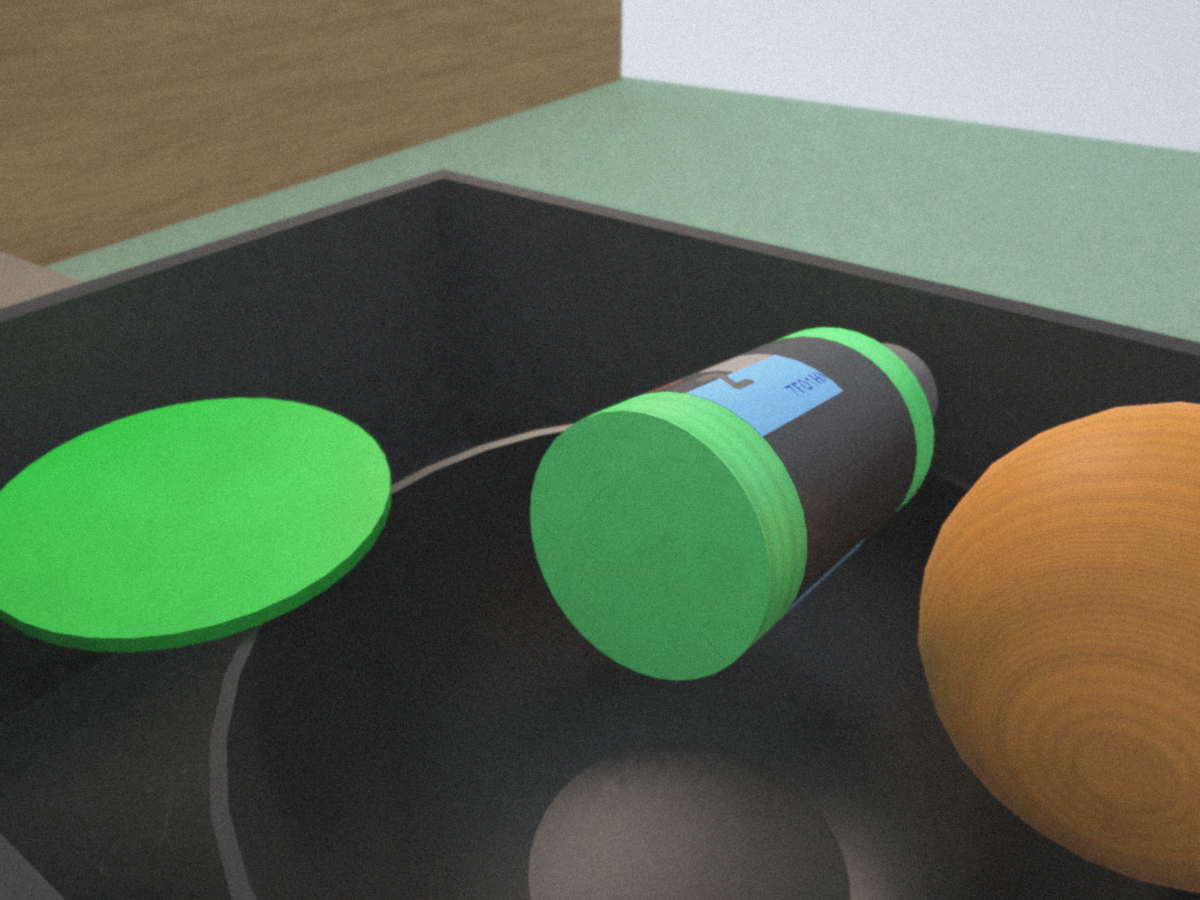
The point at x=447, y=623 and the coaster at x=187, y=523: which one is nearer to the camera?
I'd say the coaster at x=187, y=523.
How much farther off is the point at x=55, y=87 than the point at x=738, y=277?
226.6 cm farther.
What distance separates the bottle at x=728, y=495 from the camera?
Looks like 15.8 cm.
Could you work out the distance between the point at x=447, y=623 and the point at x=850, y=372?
Just about 13.3 cm.
